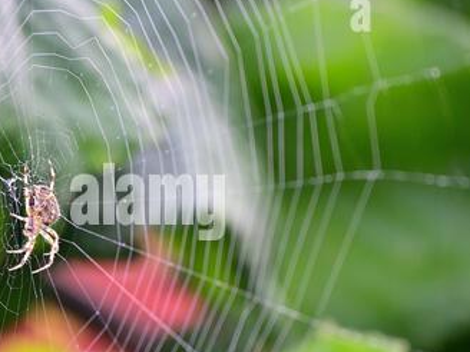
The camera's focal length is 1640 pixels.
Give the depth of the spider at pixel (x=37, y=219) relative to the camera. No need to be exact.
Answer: The depth is 41 cm.
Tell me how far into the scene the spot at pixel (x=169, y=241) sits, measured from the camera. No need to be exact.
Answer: I'd say 42 cm.
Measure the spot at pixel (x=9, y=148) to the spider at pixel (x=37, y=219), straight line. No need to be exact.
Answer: Around 2 cm.
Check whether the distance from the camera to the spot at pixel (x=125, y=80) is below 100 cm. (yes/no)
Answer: yes
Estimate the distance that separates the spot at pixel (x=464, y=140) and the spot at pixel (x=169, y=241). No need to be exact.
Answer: About 8 cm, straight-line.
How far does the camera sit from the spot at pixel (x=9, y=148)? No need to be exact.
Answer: Approximately 40 cm.
